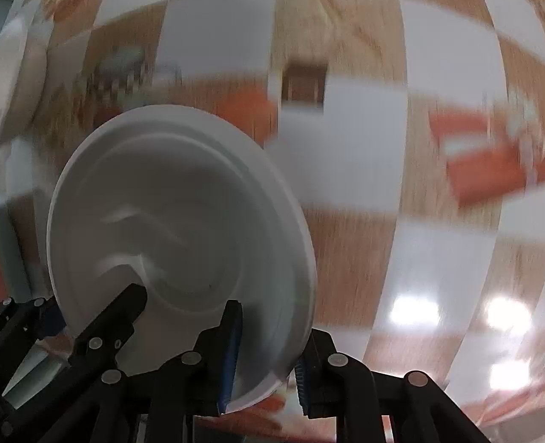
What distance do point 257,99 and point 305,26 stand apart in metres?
0.057

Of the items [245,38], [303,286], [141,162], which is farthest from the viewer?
[245,38]

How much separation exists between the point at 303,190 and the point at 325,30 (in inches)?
3.93

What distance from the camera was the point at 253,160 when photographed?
91 millimetres

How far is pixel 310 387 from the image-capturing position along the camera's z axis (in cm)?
6.9

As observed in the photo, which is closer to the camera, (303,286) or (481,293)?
(303,286)

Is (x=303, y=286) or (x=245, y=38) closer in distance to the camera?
(x=303, y=286)

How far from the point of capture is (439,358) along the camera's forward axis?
0.491 ft

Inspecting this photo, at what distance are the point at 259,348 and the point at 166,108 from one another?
10.4 cm

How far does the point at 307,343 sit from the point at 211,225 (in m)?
0.079

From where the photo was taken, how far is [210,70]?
0.451 feet

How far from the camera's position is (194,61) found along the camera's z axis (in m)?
0.138

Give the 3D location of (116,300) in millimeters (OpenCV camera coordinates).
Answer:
(-84, 41, 119)

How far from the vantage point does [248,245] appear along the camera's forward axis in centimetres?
12.9

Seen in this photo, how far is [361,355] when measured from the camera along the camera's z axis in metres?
0.157

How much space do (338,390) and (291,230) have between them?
55 millimetres

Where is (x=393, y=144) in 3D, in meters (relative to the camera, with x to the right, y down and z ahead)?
(0.067, -0.044, 0.132)

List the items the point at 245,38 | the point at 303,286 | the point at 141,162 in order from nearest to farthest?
1. the point at 303,286
2. the point at 141,162
3. the point at 245,38

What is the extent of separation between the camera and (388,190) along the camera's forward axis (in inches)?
5.39

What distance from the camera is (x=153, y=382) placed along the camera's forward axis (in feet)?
0.210

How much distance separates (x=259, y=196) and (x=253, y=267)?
0.154 feet

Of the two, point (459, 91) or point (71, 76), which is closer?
point (459, 91)

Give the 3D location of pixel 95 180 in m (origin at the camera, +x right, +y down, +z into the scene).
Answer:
(-0.087, -0.022, 0.108)
